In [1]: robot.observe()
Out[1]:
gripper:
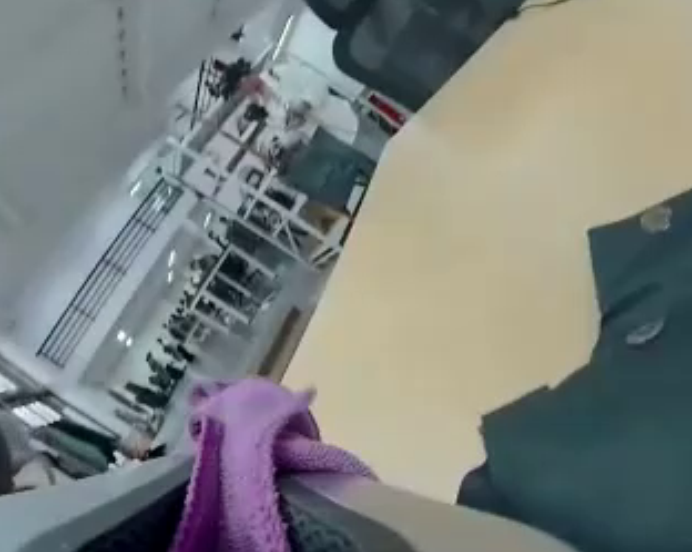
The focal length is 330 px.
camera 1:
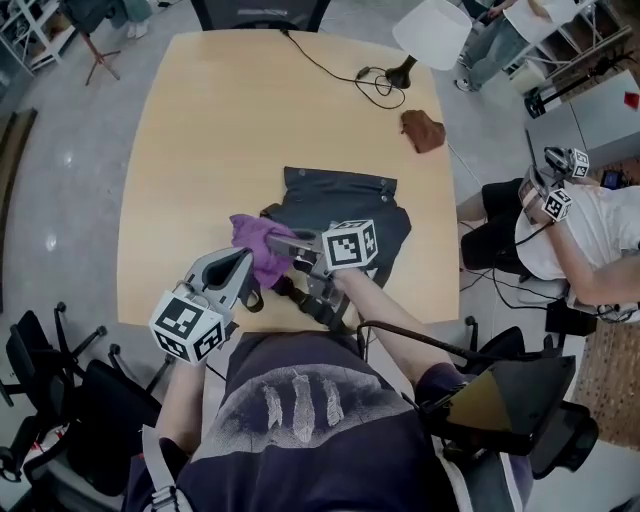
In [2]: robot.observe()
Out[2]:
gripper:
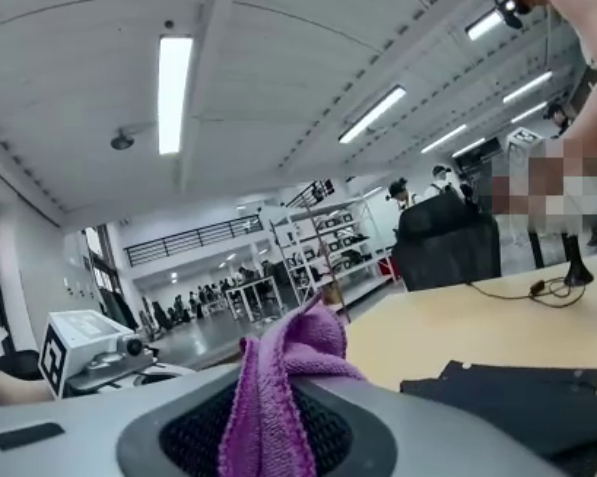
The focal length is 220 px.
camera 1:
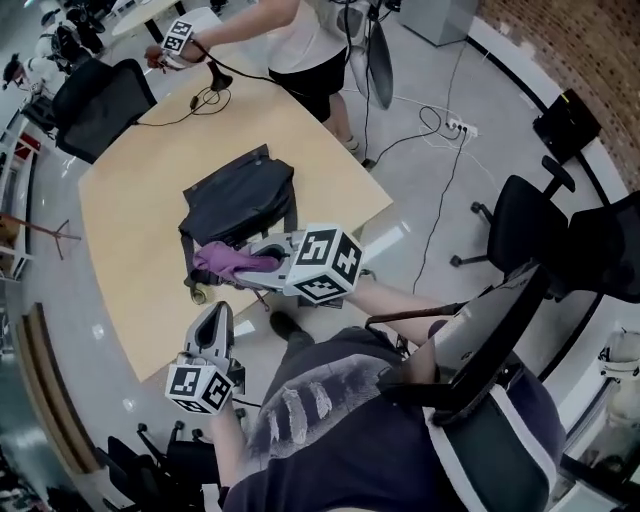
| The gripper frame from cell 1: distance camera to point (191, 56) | 3.30 metres |
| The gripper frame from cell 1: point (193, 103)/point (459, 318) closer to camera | point (459, 318) |
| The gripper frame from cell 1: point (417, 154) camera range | 0.63 metres |
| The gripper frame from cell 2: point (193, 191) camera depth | 3.27 metres |
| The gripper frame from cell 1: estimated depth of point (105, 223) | 3.45 metres |
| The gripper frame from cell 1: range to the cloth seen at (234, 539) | 0.07 metres |
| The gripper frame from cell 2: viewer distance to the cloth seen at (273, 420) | 0.07 metres |
